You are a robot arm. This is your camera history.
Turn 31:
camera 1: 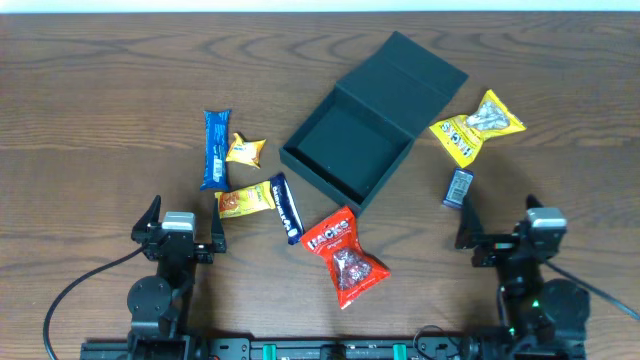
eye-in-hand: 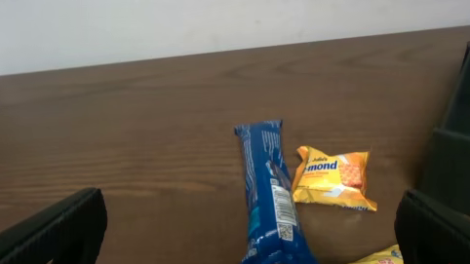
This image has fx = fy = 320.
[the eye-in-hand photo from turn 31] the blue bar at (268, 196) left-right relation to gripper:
right
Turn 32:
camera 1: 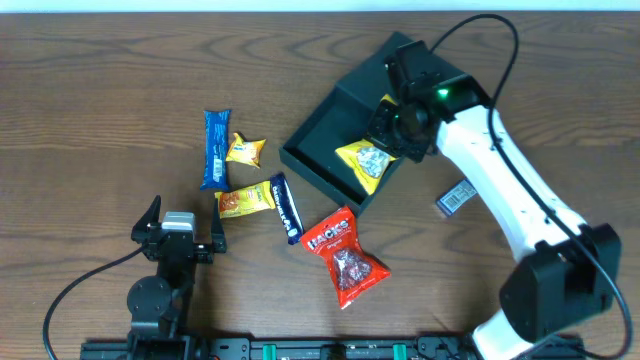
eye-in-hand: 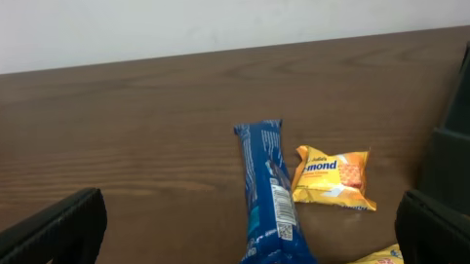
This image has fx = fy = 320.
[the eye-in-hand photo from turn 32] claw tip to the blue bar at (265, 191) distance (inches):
6.7
